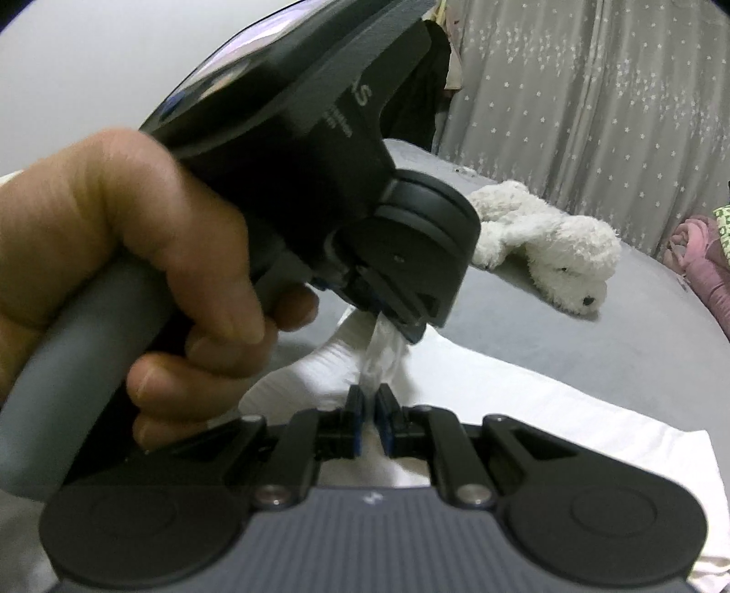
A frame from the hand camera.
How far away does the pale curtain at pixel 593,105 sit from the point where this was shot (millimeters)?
1556 millimeters

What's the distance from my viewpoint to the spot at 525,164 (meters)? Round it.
2.05 meters

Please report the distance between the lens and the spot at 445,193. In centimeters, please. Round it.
10 centimeters

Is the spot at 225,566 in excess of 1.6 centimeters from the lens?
yep

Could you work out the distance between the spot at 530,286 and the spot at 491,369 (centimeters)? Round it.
22 centimeters

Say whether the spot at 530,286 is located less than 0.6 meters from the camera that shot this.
yep

